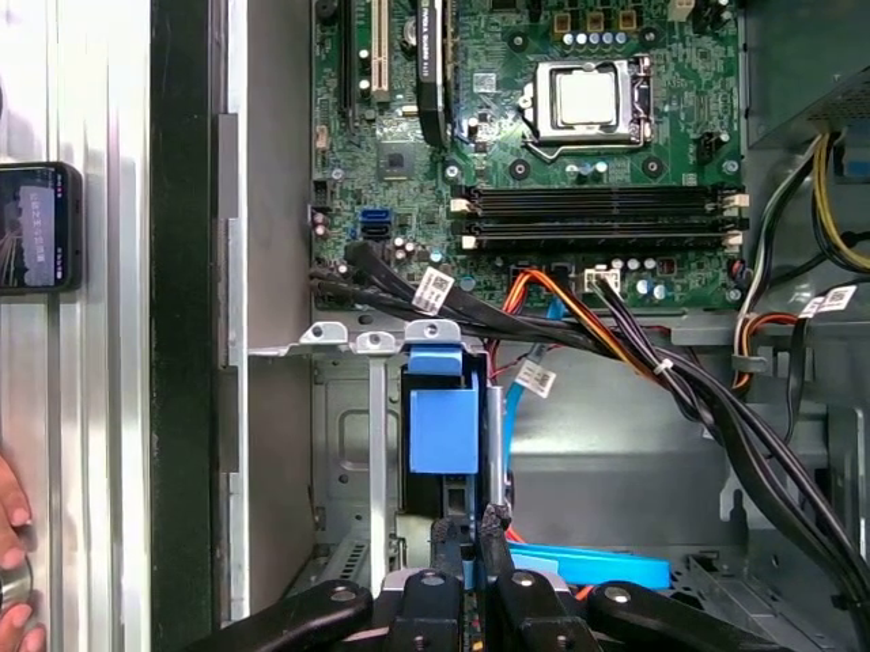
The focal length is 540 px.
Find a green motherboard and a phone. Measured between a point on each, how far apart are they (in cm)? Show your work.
Green motherboard: at (375, 162), depth ≈ 31.0 cm
Phone: at (41, 193), depth ≈ 32.4 cm
Offset in the image plane ≈ 20.6 cm
Depth offset = 32.4 - 31.0 = 1.4 cm
Straight-line distance = √(offset in the image plane² + depth offset²) = √(20.6² + 1.4²) = 20.6 cm
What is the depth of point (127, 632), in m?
0.335
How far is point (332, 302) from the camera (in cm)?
30.3
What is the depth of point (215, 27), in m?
0.156
